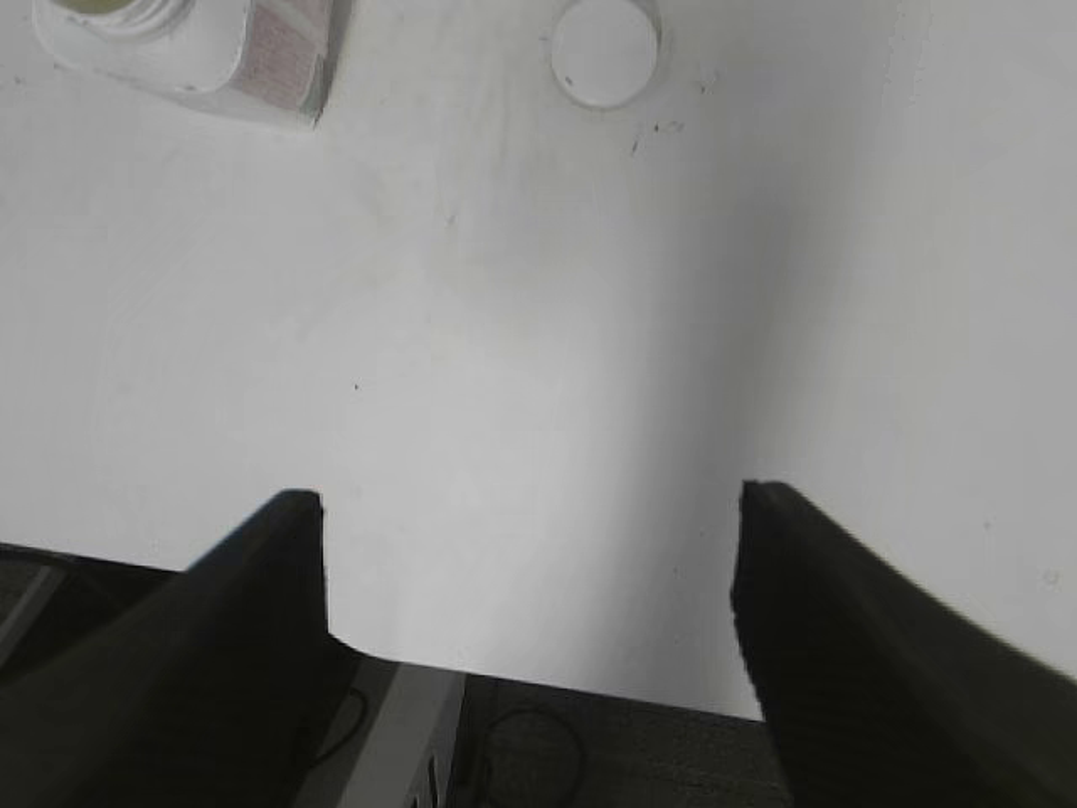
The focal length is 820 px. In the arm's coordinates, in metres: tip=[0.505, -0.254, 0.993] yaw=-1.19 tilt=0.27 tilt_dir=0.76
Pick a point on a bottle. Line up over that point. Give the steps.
Bottle: at (229, 58)
Spot straight below the gripper: (576, 344)
Error right in the image ≈ -0.091 m
Error up in the image ≈ 0.090 m
Image right, in the arm's axes = (cos(yaw), sin(yaw)) = (cos(-1.19), sin(-1.19)) = (0.372, -0.928)
Image up, in the arm's axes = (-sin(yaw), cos(yaw)) = (0.928, 0.372)
Move = error right × image right + error up × image up = -0.091 × (0.372, -0.928) + 0.090 × (0.928, 0.372) = (0.050, 0.118) m
Goal = tip + move = (0.505, -0.254) + (0.050, 0.118) = (0.555, -0.136) m
Length of the move = √(0.050² + 0.118²) = 0.128 m
Lined up before moving (within 0.02 m)? 0.128 ≥ 0.02, so no
